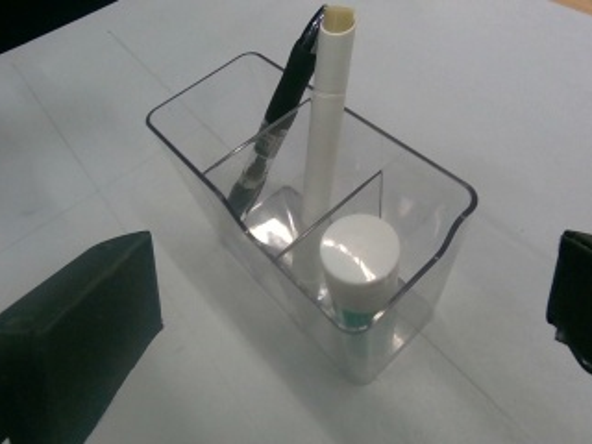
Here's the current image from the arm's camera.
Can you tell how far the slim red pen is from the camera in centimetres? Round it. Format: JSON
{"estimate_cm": null}
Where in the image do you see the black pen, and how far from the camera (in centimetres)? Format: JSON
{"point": [280, 111], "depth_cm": 18}
